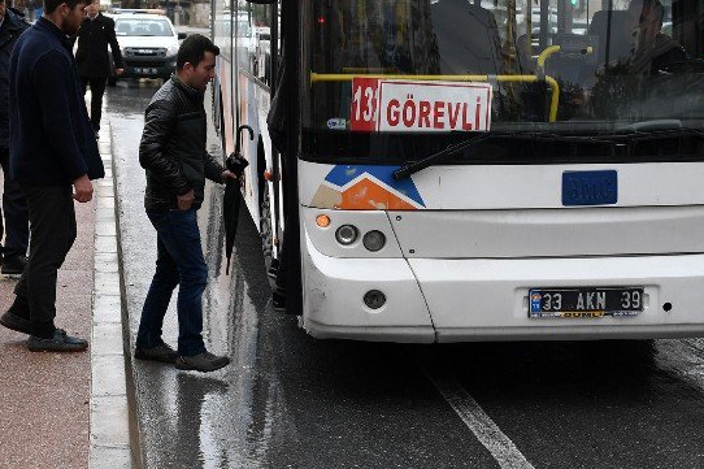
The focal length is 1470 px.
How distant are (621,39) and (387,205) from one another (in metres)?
1.38

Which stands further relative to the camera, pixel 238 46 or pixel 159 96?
pixel 238 46

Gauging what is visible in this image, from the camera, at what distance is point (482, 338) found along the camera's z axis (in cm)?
702

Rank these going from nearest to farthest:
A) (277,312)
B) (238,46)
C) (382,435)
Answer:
(382,435) < (277,312) < (238,46)

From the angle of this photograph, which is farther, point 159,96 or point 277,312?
point 277,312

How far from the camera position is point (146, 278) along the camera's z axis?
10.5m

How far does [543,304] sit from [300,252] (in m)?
1.19

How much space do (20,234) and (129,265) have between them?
1469 mm

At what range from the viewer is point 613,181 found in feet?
22.8

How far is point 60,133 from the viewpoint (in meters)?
7.31

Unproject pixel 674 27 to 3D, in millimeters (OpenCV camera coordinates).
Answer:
(1538, -986, 7074)

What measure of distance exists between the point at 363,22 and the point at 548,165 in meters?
1.10

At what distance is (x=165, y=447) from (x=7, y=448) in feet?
2.83

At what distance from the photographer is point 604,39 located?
7011 millimetres

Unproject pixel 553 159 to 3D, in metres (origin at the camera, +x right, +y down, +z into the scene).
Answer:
(0.94, -0.35, 6.90)

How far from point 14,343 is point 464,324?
2477mm

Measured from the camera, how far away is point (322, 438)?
6.68 m

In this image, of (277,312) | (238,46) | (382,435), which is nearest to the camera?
(382,435)

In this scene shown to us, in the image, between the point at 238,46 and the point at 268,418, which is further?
the point at 238,46

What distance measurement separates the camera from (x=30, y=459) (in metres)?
5.74

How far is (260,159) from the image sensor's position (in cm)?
1016

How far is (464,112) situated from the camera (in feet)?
22.5

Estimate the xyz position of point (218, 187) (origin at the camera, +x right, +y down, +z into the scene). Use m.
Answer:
(-1.41, -0.49, 15.45)
